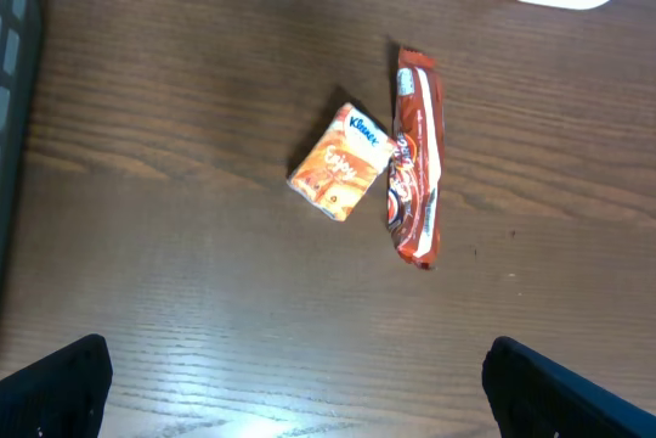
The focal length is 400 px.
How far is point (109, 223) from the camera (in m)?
0.296
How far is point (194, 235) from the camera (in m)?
0.304
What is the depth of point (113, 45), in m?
0.300
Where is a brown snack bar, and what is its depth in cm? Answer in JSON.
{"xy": [417, 159], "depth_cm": 30.4}
